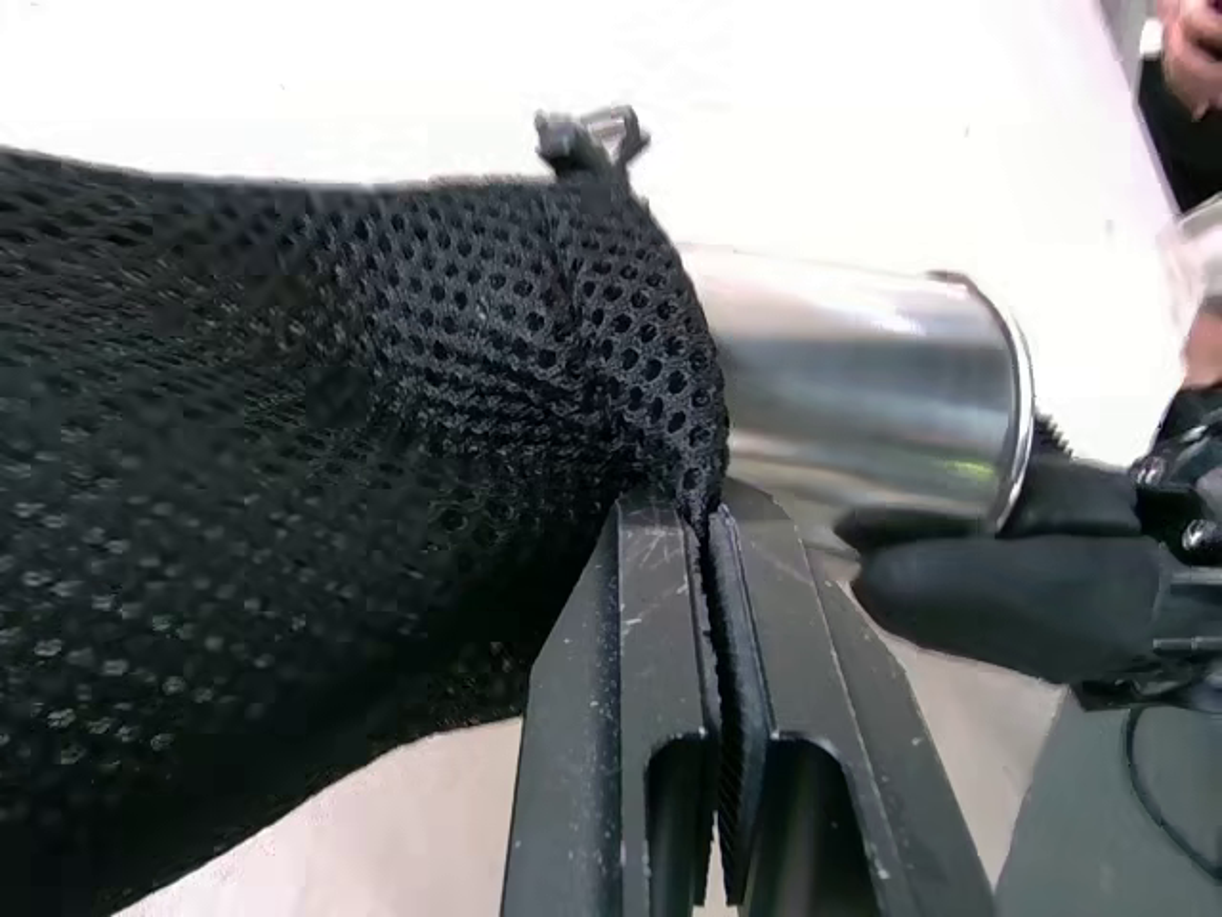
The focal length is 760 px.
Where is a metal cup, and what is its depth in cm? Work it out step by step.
Pixel: (881, 386)
Opposite edges: (832, 550), (864, 273)
Apparent span = √((864 − 832)² + (550 − 273)²) = 279 px
True span ≈ 4.4 cm
Distance = focal length × true span ÷ apparent span = 760 × 4.4 ÷ 279 = 12.0 cm
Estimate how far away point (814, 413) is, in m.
0.11
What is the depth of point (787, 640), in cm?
6.6
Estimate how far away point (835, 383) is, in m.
0.11
